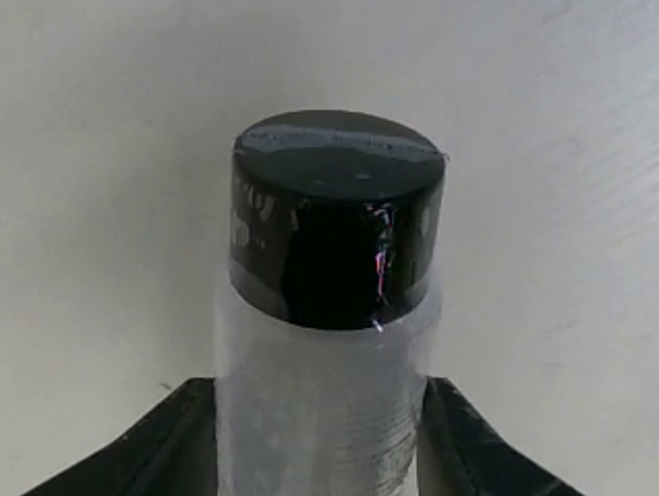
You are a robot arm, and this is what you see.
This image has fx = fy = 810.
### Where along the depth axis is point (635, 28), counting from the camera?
140 millimeters.

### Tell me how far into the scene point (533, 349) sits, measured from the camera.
172 millimeters.

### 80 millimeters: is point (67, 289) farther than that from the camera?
Yep.

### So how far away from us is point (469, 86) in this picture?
148 millimeters.

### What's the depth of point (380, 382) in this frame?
111 millimeters.

